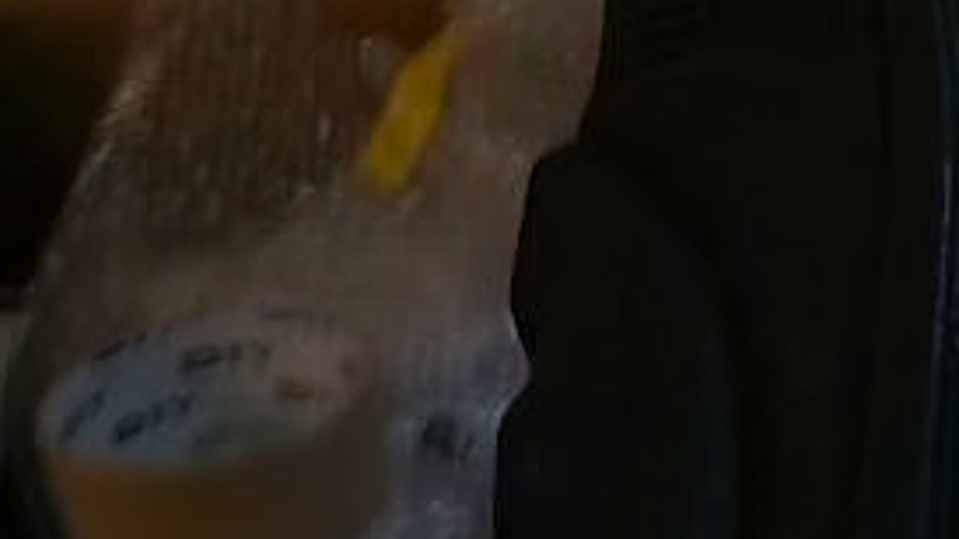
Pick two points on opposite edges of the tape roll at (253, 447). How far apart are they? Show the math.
Actual size: about 6.7 cm
Edges: (56, 499), (381, 414)
Apparent size = sqrt((381 - 56)^2 + (499 - 414)^2) = 336 px
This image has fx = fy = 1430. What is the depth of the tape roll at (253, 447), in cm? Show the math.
Depth = focal length * actual size / apparent size = 1430 * 6.7 / 336 = 28.5 cm
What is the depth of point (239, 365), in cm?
30.4
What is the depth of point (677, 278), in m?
0.085
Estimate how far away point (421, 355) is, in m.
0.336
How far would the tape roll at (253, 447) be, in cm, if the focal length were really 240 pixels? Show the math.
Depth = focal length * actual size / apparent size = 240 * 6.7 / 336 = 4.8 cm
